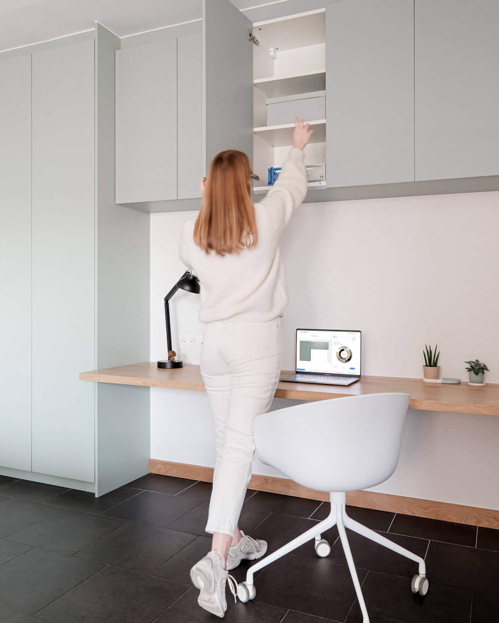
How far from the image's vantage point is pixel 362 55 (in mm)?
2599

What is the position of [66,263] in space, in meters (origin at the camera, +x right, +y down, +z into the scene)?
(-1.05, -0.28, 3.20)

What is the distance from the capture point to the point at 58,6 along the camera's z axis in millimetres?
3015

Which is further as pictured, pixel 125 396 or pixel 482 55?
pixel 125 396

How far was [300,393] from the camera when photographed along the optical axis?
2424 mm

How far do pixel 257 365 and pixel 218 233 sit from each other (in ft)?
1.68

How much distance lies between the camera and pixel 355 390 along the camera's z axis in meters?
2.45

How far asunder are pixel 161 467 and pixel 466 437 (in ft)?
6.00

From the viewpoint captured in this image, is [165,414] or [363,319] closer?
[363,319]

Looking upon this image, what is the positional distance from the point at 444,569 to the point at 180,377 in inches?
57.7

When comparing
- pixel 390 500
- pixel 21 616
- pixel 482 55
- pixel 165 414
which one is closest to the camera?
pixel 21 616

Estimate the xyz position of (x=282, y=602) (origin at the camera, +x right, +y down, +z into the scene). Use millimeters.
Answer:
(118, 1048, 1958)

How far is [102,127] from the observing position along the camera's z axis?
3159 millimetres

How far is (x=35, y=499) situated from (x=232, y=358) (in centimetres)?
168

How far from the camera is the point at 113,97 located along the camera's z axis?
327cm

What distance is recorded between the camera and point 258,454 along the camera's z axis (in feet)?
6.61

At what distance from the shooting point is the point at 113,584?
2.08m

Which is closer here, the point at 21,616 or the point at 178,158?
the point at 21,616

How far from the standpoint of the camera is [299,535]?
2.52 m

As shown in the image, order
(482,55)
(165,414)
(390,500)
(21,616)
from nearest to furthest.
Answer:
(21,616) → (482,55) → (390,500) → (165,414)

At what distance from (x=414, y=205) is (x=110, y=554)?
7.22 ft

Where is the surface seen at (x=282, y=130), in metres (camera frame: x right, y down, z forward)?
(0.17, -0.92, 2.86)

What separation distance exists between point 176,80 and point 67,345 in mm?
1611
